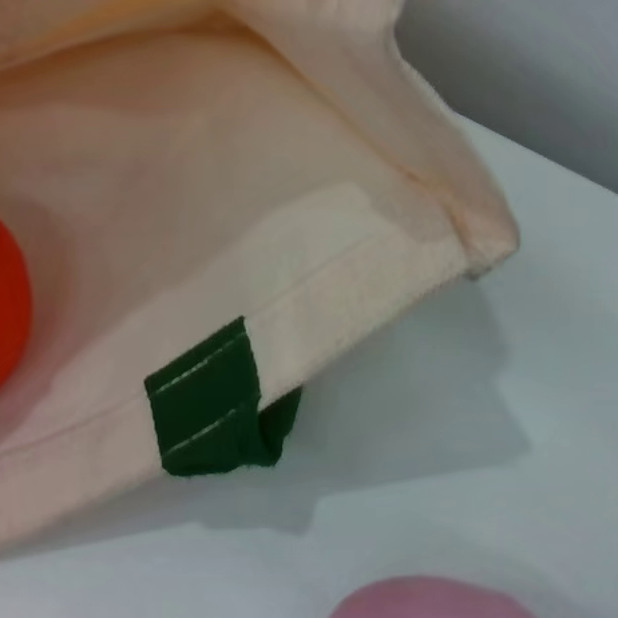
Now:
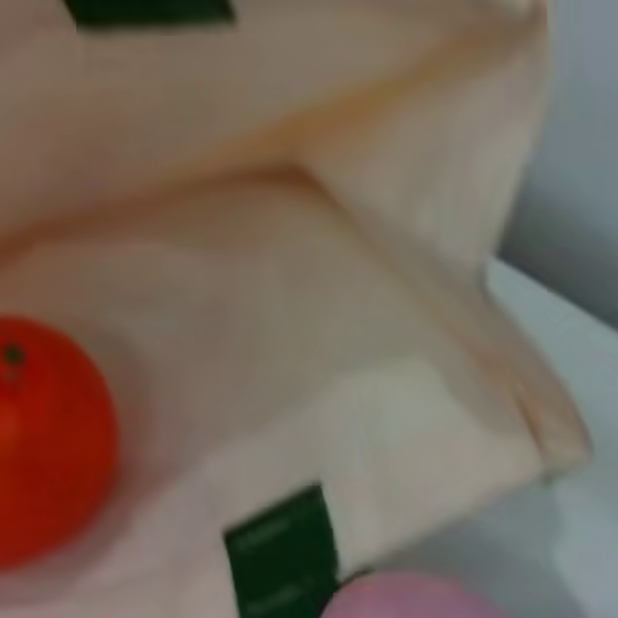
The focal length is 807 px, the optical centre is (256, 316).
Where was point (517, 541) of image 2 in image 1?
[458, 376]
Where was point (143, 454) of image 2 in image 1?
[62, 317]
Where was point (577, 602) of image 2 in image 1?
[521, 430]
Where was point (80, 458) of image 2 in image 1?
out of view
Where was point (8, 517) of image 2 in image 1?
out of view
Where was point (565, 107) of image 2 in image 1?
out of view
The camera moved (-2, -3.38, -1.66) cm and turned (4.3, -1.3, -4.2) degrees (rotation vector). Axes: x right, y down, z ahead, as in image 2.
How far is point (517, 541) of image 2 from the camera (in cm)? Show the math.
Match in image 1: (458, 376)
Lens distortion: small
Corrected for the turn = (458, 376) rotated by (-4.3, 1.3, 4.2) degrees = (472, 453)
Shift in y = 453 - 541 = -88 px
Pixels from centre = 453 - 316 = 137 px
Depth = (focal length × move down - pixels from centre × move ahead) / shift = (807 × (-3.38) - 137 × (-1.66)) / (-88) = (-2727.66 - (-227.42)) / (-88) = -2500.24 / (-88) = 28.4 cm
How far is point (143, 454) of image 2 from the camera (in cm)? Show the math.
Match in image 1: (62, 317)
Lens distortion: small
Corrected for the turn = (62, 317) rotated by (-4.3, 1.3, 4.2) degrees = (79, 364)
Shift in y = 364 - 454 = -90 px
Pixels from centre = 364 - 316 = 48 px
Depth = (focal length × move down - pixels from centre × move ahead) / shift = (807 × (-3.38) - 48 × (-1.66)) / (-90) = (-2727.66 - (-79.68)) / (-90) = -2647.98 / (-90) = 29.4 cm
